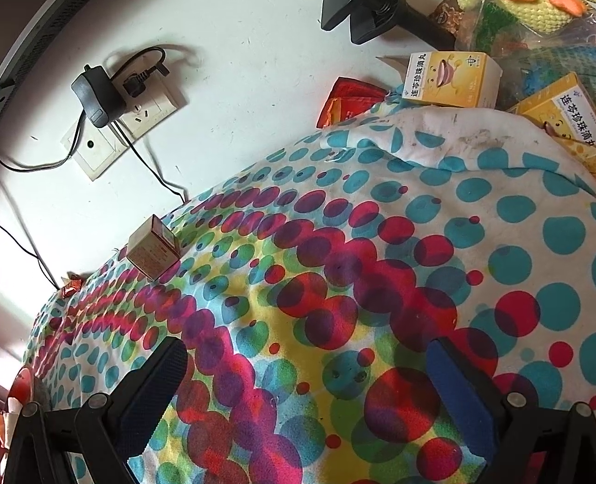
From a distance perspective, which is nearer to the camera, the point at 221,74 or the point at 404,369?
the point at 404,369

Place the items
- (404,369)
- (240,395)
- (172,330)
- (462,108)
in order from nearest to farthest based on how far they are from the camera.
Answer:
(404,369), (240,395), (462,108), (172,330)

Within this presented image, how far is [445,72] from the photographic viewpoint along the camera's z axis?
18.5cm

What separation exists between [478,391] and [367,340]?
69 millimetres

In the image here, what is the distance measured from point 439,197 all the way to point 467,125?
2.49 inches

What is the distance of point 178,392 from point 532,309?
0.212m

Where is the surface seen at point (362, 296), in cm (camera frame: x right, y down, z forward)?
(3.5, 2.9, 14.9)

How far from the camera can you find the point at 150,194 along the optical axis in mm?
371

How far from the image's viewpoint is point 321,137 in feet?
1.052

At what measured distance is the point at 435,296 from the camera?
0.129 metres

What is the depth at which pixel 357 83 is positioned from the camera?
0.981 ft

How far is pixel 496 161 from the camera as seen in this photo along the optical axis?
0.484ft

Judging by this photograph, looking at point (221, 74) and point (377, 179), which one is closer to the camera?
point (377, 179)

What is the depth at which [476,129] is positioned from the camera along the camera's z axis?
0.165 metres

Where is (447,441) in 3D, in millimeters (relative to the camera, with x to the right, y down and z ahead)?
(58, 78, 80)

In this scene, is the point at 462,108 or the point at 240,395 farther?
the point at 462,108

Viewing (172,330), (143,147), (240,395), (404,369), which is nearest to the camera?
(404,369)

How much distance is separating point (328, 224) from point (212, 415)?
0.151m

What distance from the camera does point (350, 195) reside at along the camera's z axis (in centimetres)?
21.8

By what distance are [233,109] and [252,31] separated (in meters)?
0.102

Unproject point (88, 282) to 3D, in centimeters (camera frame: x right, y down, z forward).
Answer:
(-38.8, 6.9, 41.8)

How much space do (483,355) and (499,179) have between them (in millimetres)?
114

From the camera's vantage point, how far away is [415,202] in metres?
0.180
